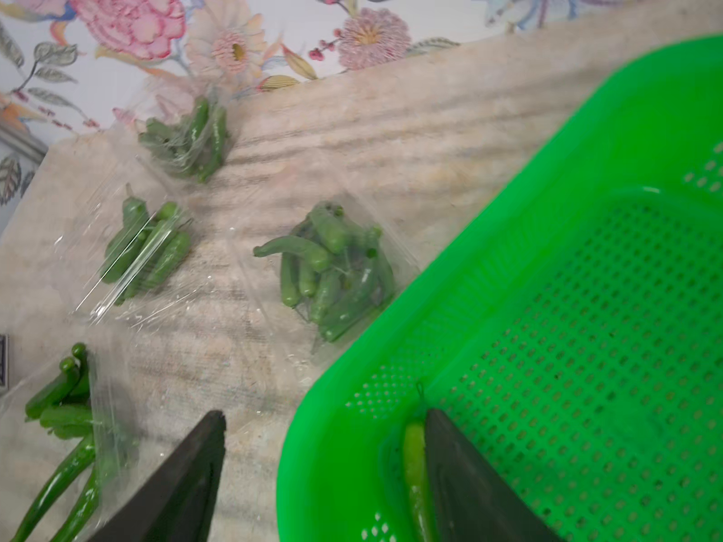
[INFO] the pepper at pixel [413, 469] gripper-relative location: 6 cm right, 14 cm down and 7 cm forward
